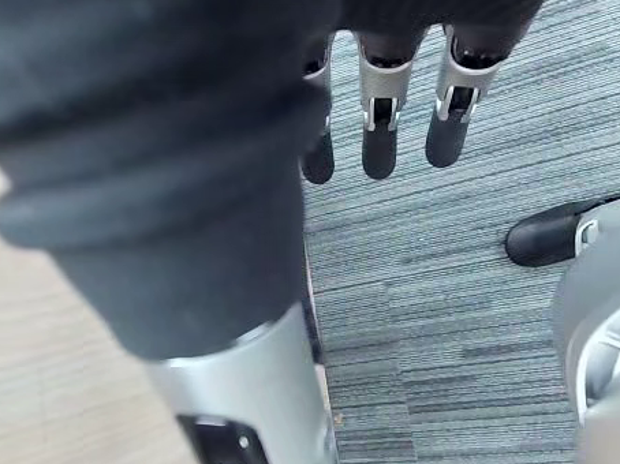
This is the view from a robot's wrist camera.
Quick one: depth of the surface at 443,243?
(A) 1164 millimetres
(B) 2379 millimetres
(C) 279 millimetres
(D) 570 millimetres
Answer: D
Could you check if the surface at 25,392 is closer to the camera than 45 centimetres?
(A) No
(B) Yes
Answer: B
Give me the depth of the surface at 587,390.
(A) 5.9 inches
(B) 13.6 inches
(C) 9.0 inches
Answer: A
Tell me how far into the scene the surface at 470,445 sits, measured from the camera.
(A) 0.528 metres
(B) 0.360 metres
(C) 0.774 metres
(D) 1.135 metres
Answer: A
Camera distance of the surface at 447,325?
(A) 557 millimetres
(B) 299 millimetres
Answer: A
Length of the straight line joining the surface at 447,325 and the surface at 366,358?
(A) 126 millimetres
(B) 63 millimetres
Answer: A
